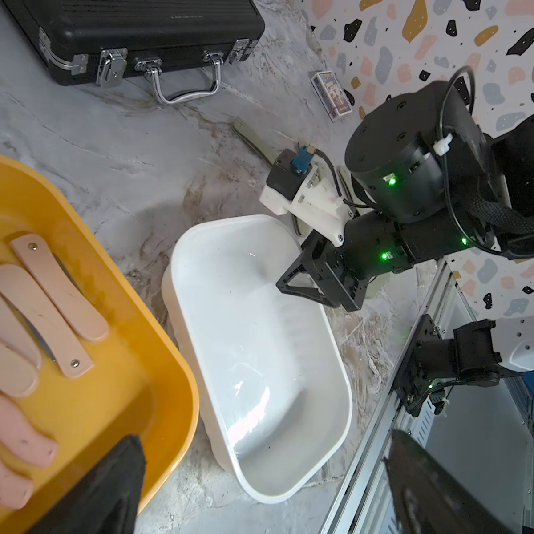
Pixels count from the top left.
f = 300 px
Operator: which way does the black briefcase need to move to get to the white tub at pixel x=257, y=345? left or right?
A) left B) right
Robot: B)
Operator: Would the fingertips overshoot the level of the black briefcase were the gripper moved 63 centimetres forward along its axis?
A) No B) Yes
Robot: B)
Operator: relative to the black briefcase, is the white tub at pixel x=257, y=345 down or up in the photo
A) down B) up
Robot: A)
